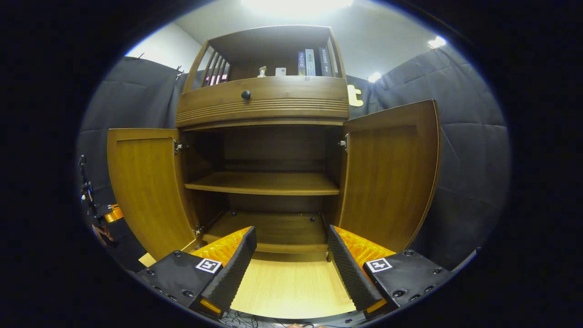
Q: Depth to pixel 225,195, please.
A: Roughly 81.8 centimetres
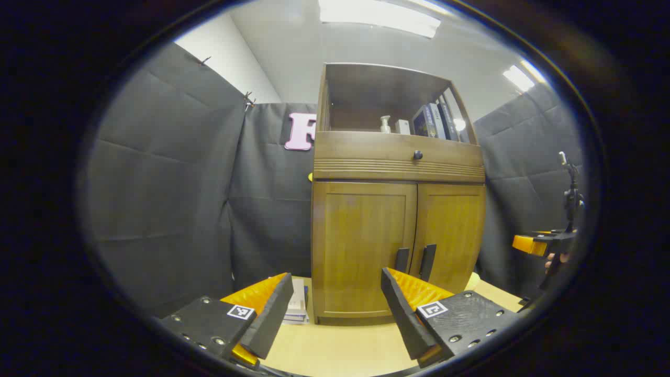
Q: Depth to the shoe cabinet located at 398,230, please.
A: Roughly 46.0 centimetres
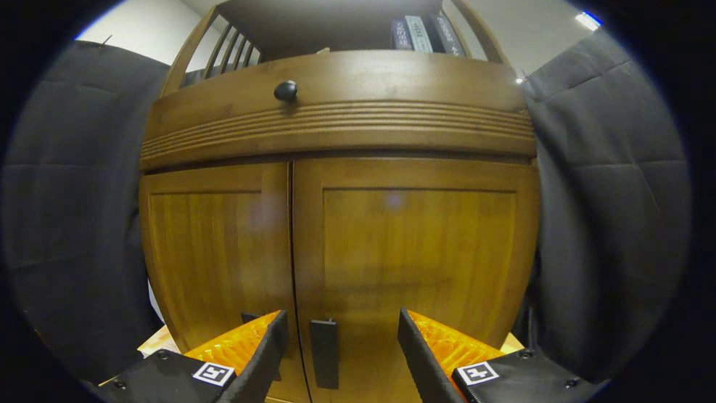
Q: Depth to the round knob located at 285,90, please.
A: Roughly 21.6 centimetres
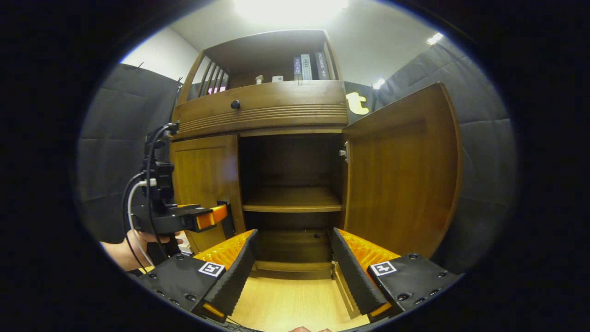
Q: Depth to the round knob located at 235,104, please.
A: Roughly 32.4 centimetres
